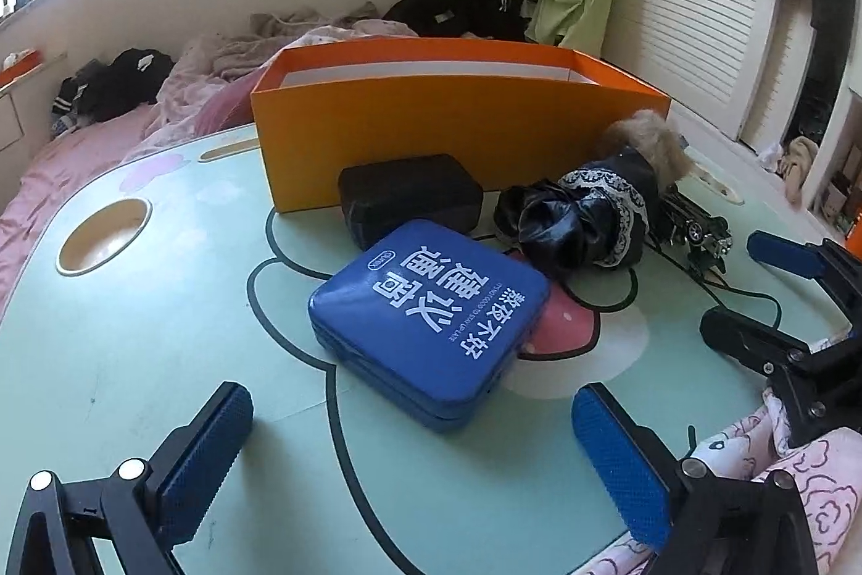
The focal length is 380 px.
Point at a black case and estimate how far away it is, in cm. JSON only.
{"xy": [386, 194], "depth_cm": 14.9}
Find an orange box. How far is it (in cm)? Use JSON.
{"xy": [520, 113], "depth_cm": 16.6}
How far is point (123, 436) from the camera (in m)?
0.094
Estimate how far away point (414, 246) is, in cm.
13.2
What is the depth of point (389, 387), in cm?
10.6
